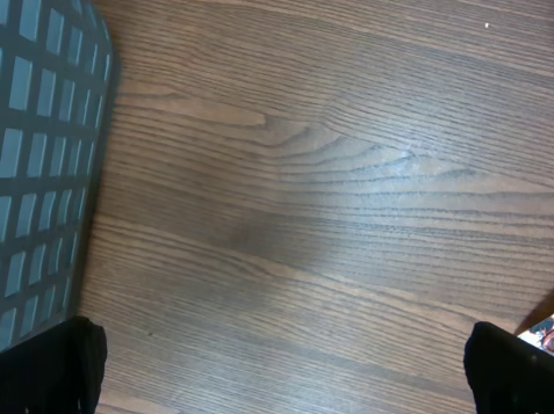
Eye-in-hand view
What's the along-axis gap between the gripper tips and the tall grey plastic basket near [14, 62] (mm)? -> The tall grey plastic basket is 133 mm ahead.
Give the horizontal offset in the image from the fingertips to the tall grey plastic basket. I need it in mm. -> Roughly 136 mm left for the tall grey plastic basket.
In the wrist image, what vertical offset does the tall grey plastic basket have from the end effector's pointing axis (mm)? -> Looks like 55 mm up.
